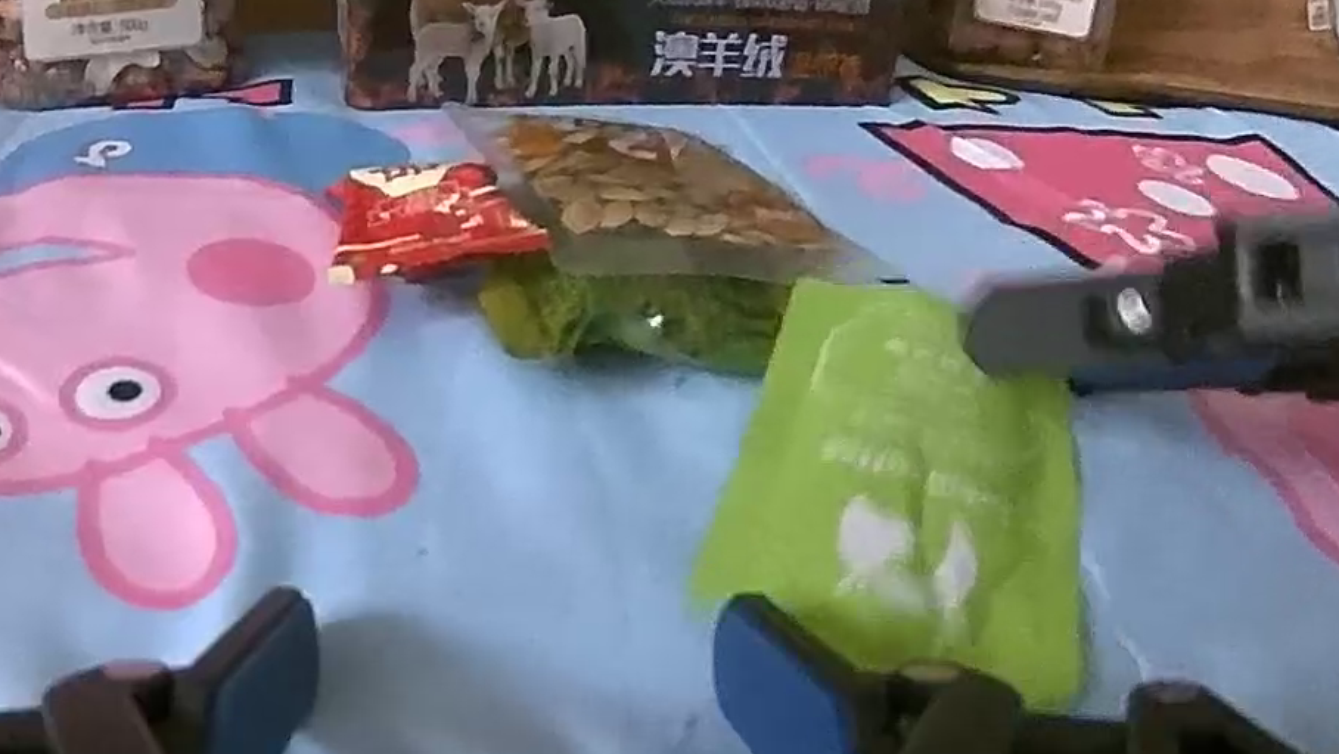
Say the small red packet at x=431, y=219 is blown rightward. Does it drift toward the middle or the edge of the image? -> The middle.
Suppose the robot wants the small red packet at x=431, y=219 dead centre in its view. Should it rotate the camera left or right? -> Left.
